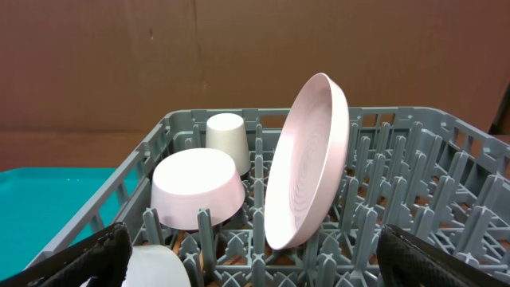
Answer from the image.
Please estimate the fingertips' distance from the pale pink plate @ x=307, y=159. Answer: 21.1 cm.
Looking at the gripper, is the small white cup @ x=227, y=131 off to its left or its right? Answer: I'm going with left.
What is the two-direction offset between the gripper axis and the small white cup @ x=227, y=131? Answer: Go 3.8 cm to the left and 6.9 cm down.
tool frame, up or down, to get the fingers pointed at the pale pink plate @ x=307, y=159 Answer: To aim directly at the pale pink plate @ x=307, y=159, the end effector must shift, in its own frame, down.
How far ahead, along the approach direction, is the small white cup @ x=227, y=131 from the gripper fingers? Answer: Approximately 27.4 cm.
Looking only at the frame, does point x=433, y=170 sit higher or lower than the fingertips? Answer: Point x=433, y=170 is higher in the frame.
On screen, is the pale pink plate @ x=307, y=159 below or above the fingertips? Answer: The pale pink plate @ x=307, y=159 appears above the fingertips in the image.
